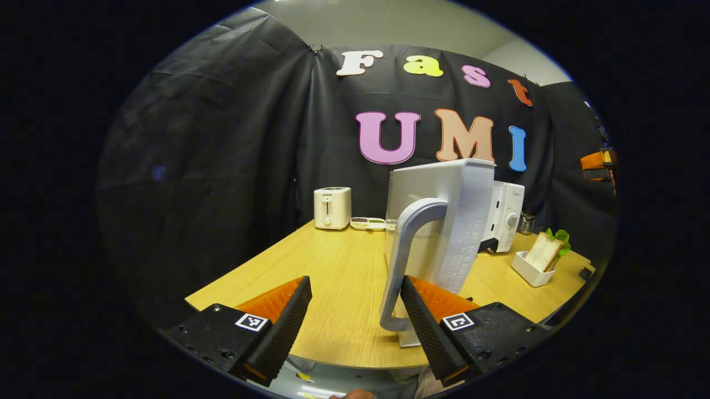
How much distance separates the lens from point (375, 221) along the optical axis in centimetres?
76.3

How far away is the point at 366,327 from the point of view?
0.611 feet

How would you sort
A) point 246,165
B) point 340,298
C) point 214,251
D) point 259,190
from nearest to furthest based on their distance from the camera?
1. point 340,298
2. point 214,251
3. point 246,165
4. point 259,190

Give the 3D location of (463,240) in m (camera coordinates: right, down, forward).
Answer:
(0.077, 0.031, 0.106)

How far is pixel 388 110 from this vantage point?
2.458 ft

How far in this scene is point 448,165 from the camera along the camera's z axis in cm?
11.6

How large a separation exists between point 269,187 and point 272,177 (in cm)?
5.3

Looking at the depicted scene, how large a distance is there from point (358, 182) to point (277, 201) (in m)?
0.39

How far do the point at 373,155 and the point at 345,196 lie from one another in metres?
0.29

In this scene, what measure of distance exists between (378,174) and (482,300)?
71.6 cm

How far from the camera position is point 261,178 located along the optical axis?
0.62m

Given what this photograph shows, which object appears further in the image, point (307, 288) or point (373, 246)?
point (373, 246)

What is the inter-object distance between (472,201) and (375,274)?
29.4 cm

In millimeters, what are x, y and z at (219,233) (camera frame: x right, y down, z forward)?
(-425, 111, 436)

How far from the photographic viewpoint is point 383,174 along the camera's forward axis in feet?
2.66

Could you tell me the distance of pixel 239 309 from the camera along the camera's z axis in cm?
7.1

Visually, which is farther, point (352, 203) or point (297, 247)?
point (352, 203)

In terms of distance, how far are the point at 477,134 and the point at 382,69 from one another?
0.66 meters

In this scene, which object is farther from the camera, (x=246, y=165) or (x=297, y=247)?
(x=246, y=165)

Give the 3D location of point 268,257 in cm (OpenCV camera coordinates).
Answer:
(-21.0, 15.4, 38.1)

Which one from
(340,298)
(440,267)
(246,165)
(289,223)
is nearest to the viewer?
(440,267)

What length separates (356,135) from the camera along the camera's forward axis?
32.06 inches

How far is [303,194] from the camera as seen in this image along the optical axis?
2.839ft
